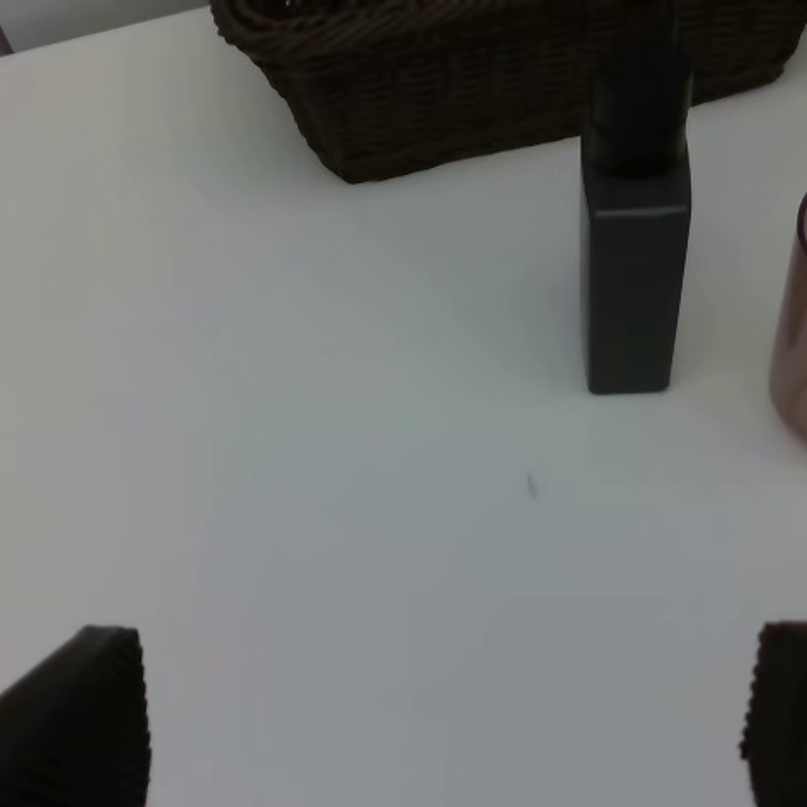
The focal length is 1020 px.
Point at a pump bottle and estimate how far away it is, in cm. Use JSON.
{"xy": [639, 253], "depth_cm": 35.7}
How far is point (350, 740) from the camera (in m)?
0.35
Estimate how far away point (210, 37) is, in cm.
59.7
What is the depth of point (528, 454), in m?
0.41
